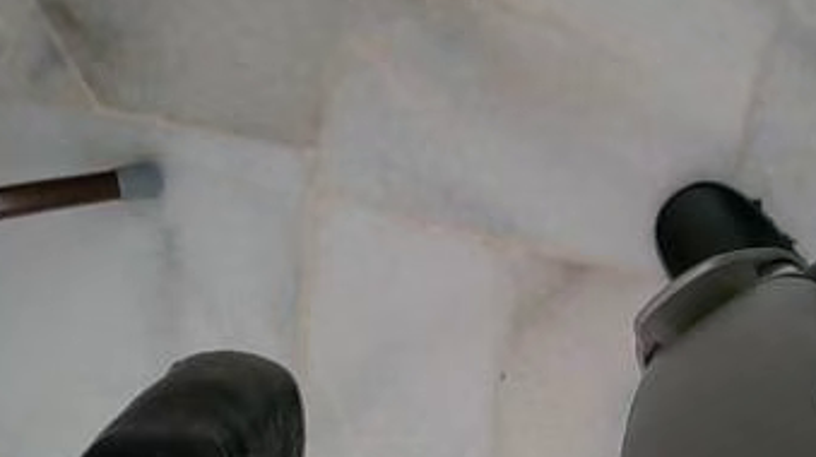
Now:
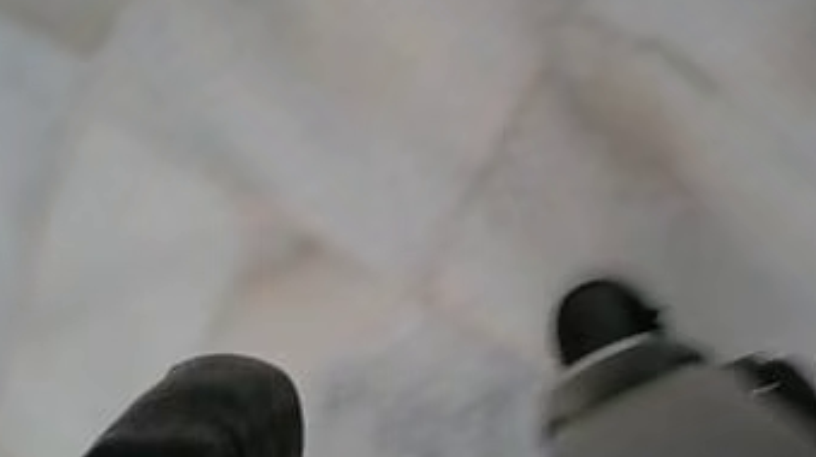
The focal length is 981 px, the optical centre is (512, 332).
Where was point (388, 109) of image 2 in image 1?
[625, 112]
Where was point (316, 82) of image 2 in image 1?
[545, 107]
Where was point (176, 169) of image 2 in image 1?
[424, 230]
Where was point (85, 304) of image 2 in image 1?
[362, 387]
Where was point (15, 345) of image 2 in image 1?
hidden
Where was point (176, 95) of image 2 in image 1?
[407, 158]
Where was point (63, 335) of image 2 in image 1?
[347, 424]
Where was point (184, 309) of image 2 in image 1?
[463, 365]
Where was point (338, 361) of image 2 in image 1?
[633, 376]
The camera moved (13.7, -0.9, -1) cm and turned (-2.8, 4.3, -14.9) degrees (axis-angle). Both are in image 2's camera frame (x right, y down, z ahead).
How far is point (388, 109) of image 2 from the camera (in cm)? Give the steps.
In image 1: (625, 112)
Lens distortion: small
Corrected for the turn = (625, 112) rotated by (2.8, -4.3, 14.9) degrees = (612, 91)
Disparity in x = 612 - 388 = 224 px
Pixels from centre = 612 - 512 = 100 px
Depth = (focal length * move right - pixels from centre * move ahead) / disparity = (981 * 13.7 - 100 * (-1)) / 224 = (13439.7 - (-100)) / 224 = 13539.7 / 224 = 60.4 cm
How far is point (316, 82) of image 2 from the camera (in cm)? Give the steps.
In image 1: (545, 107)
Lens distortion: small
Corrected for the turn = (545, 107) rotated by (2.8, -4.3, 14.9) degrees = (536, 64)
Disparity in x = 536 - 316 = 220 px
Pixels from centre = 536 - 512 = 24 px
Depth = (focal length * move right - pixels from centre * move ahead) / disparity = (981 * 13.7 - 24 * (-1)) / 220 = (13439.7 - (-24)) / 220 = 13463.7 / 220 = 61.2 cm
